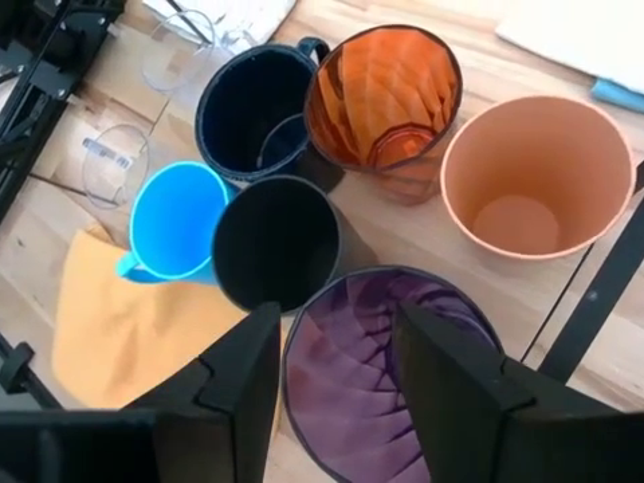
Sweeping a sheet leftward across the whole view, which ends up covered last: the bright blue mug at pixel (185,196) or the black cup at pixel (289,246)?
the bright blue mug
From the camera's view, which side of the black cup at pixel (289,246) should I push, right or left, to slide it away from the bright blue mug at pixel (185,196)?
left
